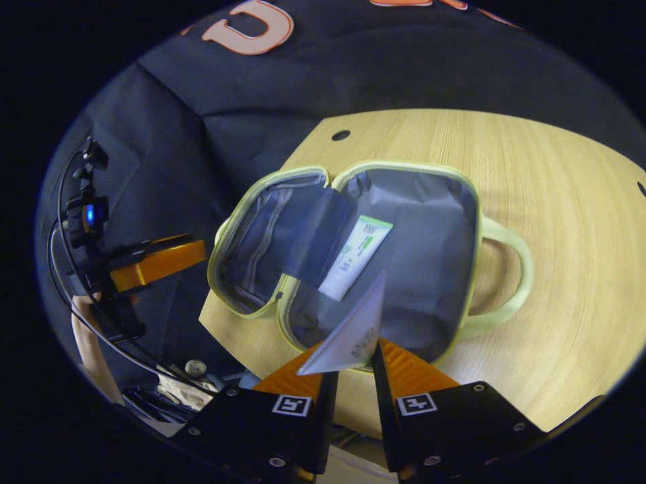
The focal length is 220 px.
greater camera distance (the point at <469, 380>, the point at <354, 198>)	the point at <354, 198>
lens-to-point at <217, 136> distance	61.2 cm
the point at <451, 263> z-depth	23.9 cm
